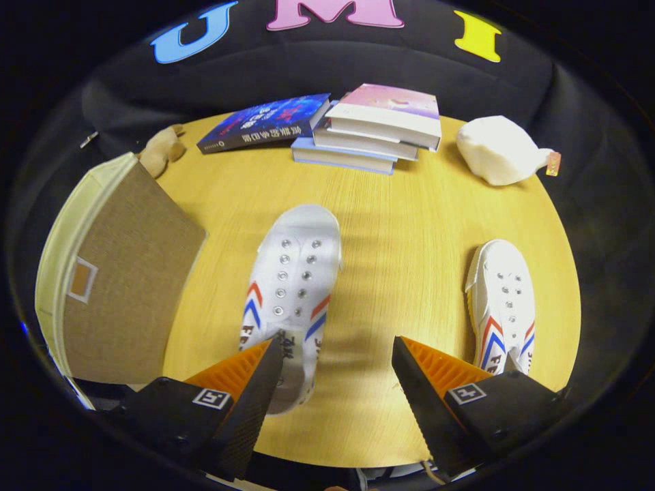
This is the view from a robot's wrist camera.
Prompt: Of the single dark-covered book and pixel (264,337), which sits deeper in the scene? Format: JSON
Response: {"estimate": "single dark-covered book"}

Prompt: Point to the small tan soft toy. Format: JSON
Response: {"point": [163, 150]}

Prompt: Can you see whether pixel (370,91) or pixel (366,253) is farther from the camera? Format: JSON
Response: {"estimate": "pixel (370,91)"}

Prompt: How far into the scene is pixel (151,309), counting from the camera (centimetres)? Format: JSON
Response: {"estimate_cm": 19.4}

Prompt: Estimate, in the real 3D scene, the distance from the round wooden table seen at (400,226) to pixel (170,223). Use centimetres. Format: JSON
Response: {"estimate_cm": 28.5}

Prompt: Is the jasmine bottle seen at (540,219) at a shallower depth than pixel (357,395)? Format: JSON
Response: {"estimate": null}

